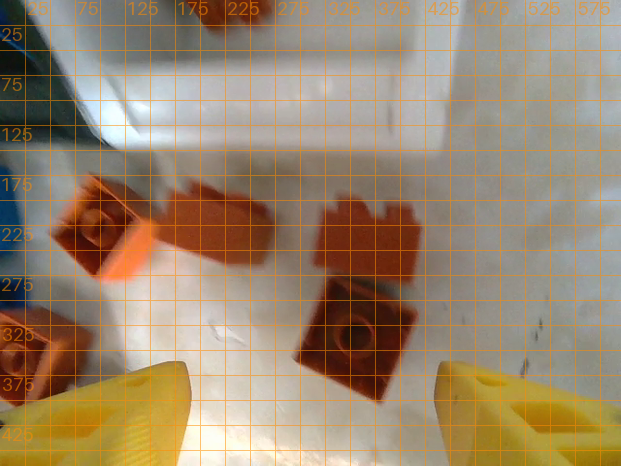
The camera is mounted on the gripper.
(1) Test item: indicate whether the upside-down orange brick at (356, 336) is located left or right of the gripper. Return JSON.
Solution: {"value": "right"}
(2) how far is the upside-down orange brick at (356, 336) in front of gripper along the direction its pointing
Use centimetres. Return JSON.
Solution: {"value_cm": 3.1}
